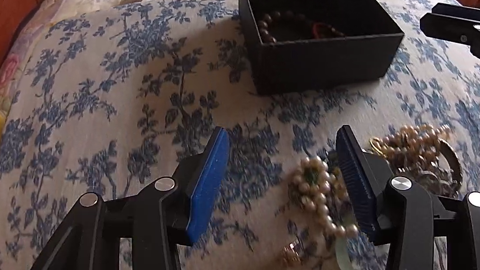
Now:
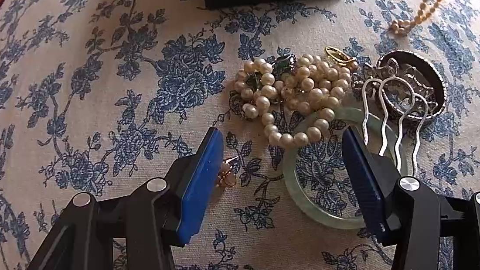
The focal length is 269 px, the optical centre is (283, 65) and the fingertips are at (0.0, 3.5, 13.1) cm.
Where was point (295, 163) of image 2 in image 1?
[345, 245]
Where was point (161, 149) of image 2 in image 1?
[229, 236]
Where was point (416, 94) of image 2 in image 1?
[441, 181]
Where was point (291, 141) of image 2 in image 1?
[344, 233]
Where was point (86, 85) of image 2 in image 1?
[145, 169]
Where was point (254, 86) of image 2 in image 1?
[310, 180]
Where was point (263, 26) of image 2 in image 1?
[313, 115]
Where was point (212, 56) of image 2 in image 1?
[269, 148]
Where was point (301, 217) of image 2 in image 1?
out of view
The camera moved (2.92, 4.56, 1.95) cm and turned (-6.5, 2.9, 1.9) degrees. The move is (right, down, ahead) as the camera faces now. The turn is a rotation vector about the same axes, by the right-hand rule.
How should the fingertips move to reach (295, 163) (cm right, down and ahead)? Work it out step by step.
In image 1: (345, 245)
Lens distortion: too large to triangulate
Depth by eye ≈ 13.5 cm
Right of the camera ≈ 0.6 cm
Down from the camera ≈ 5.2 cm
From the fingertips = (right, down, depth) - fingertips = (0.6, 5.2, 13.5) - (0.0, 3.5, 13.1) = (0.6, 1.7, 0.4) cm
Between the fingers? maybe
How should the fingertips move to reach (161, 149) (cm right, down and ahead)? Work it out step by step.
In image 1: (229, 236)
Lens distortion: too large to triangulate
Depth by eye ≈ 13.1 cm
Right of the camera ≈ -6.7 cm
Down from the camera ≈ 4.6 cm
From the fingertips = (right, down, depth) - fingertips = (-6.7, 4.6, 13.1) - (0.0, 3.5, 13.1) = (-6.7, 1.1, 0.0) cm
Between the fingers? no
